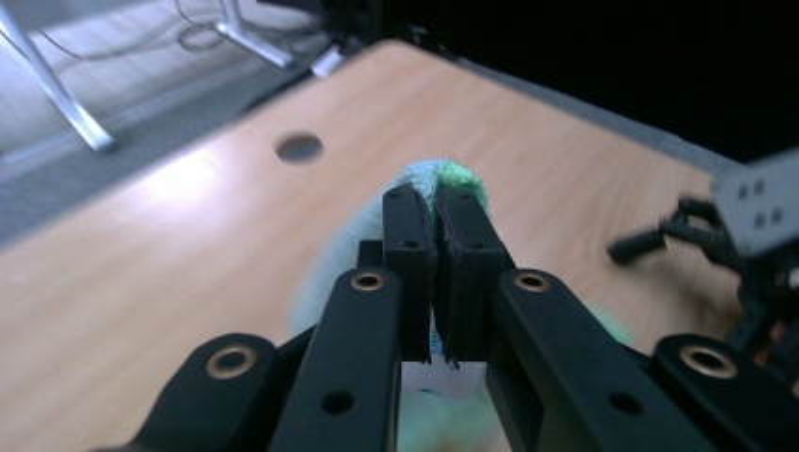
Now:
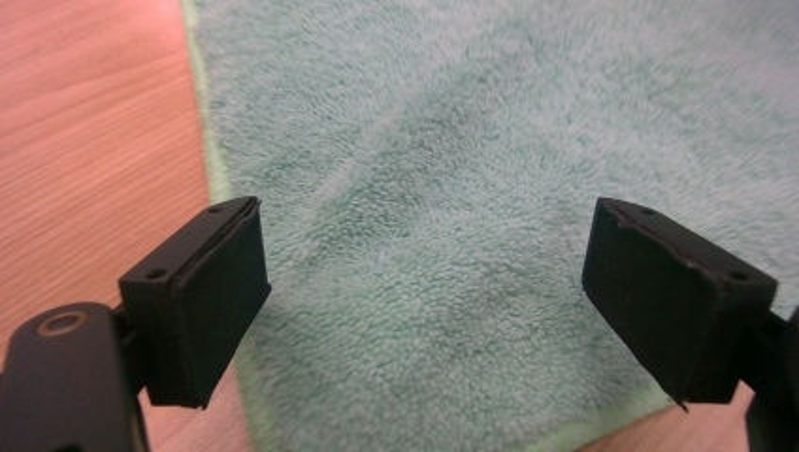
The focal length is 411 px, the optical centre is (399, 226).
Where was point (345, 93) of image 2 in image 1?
out of view
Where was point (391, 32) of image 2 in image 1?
out of view
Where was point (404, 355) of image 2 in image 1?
out of view
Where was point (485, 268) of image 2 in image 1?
out of view
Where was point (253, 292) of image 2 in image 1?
on the gripper
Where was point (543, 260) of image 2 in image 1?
out of view
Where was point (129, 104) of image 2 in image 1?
out of view
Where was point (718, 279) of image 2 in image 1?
on the gripper
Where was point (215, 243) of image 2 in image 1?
on the gripper
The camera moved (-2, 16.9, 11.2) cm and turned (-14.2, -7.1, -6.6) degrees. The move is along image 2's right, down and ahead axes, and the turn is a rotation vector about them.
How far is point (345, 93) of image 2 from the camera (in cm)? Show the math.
Match in image 1: out of view, so can't triangulate
Depth: about 14.9 cm
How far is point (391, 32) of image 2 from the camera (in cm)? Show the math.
Match in image 1: out of view, so can't triangulate
Depth: about 16.2 cm
